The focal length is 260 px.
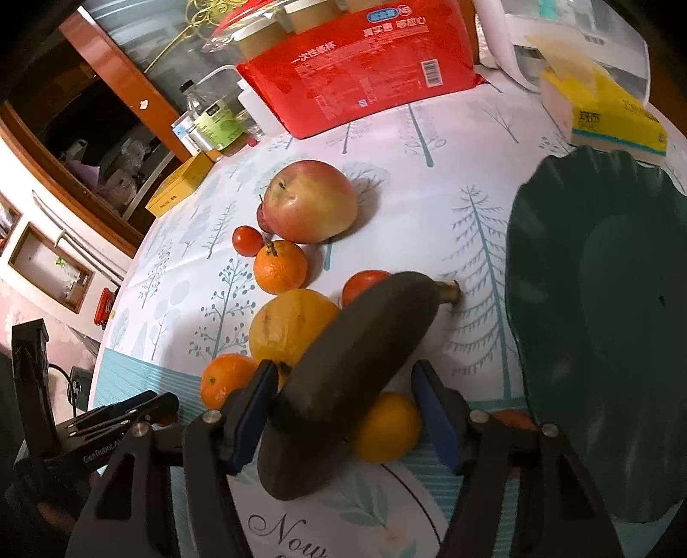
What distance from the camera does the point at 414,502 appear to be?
0.096m

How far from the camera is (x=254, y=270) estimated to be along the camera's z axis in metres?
0.178

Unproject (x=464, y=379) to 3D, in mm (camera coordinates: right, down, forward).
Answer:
(60, 42, 117)

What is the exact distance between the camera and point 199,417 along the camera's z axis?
0.227 feet

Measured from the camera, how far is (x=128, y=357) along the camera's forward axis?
0.911 feet

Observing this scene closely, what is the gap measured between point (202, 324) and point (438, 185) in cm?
24.1

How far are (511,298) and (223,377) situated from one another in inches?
6.14

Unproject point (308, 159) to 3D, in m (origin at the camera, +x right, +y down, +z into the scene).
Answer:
(-0.044, -0.166, 0.287)

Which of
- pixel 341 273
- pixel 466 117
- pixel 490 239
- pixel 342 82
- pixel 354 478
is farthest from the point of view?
pixel 342 82

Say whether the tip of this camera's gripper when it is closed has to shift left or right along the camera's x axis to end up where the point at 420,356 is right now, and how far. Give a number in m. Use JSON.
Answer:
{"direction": "right", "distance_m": 0.039}

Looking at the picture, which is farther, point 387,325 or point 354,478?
point 354,478

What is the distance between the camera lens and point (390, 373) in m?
0.097

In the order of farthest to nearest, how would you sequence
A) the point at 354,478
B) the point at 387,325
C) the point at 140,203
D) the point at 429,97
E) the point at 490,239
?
the point at 140,203 > the point at 429,97 > the point at 490,239 > the point at 354,478 > the point at 387,325

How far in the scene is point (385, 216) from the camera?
0.189m

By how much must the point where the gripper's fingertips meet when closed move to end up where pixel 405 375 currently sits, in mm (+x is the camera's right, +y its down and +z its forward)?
(31, 5, 2)

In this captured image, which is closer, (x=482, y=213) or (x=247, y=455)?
(x=247, y=455)

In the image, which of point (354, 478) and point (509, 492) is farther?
point (354, 478)

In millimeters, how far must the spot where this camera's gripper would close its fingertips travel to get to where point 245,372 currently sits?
62

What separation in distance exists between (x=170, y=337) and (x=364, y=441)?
24.7 cm

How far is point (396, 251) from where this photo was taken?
170 millimetres

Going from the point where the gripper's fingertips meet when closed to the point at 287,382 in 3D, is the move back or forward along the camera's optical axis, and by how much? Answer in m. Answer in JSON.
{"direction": "back", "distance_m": 0.032}

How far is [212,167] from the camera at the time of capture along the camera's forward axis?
0.477 meters

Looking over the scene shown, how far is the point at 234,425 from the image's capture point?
69 millimetres

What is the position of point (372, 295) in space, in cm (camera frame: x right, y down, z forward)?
(1.1, 0.0, 10.0)

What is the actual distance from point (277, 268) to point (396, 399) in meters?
0.112

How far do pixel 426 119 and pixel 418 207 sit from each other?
0.148 meters

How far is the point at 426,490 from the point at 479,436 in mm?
63
